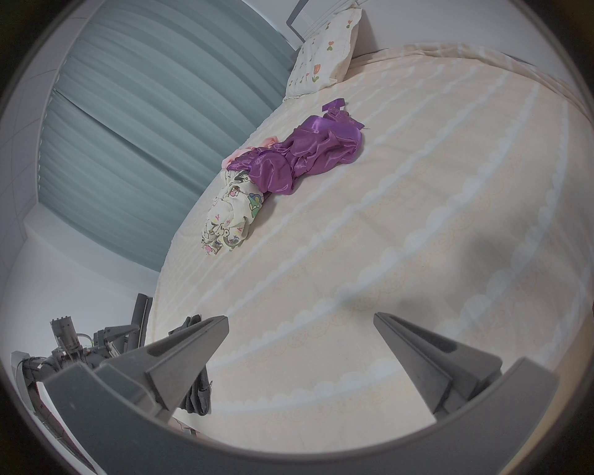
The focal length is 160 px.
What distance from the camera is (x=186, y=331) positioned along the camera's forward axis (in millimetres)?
62

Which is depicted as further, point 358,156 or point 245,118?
point 245,118

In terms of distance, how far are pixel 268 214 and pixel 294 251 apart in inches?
4.84

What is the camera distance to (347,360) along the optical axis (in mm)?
118

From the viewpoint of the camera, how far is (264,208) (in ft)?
1.113

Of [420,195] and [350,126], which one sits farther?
[350,126]

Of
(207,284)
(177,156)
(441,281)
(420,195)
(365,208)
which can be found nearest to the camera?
(441,281)

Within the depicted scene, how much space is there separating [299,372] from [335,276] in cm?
11.0

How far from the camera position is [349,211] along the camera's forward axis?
193 millimetres

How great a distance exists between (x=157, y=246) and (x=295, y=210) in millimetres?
2475

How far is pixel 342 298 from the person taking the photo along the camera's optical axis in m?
0.151

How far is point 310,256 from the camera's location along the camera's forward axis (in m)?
0.202

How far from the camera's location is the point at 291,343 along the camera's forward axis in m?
0.161

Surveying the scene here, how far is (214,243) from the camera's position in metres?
0.395

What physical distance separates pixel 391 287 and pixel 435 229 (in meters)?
0.068

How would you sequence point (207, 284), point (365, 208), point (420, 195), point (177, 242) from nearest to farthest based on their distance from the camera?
point (420, 195)
point (365, 208)
point (207, 284)
point (177, 242)

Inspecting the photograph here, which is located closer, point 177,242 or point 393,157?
point 393,157

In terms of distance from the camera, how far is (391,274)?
0.429 ft

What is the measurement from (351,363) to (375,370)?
0.071ft

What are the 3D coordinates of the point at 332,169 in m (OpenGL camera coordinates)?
(0.059, 0.113, -0.251)

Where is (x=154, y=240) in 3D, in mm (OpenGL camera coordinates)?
(-1913, -33, -1724)

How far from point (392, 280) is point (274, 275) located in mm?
157

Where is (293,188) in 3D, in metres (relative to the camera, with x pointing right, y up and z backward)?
(-0.006, 0.093, -0.297)
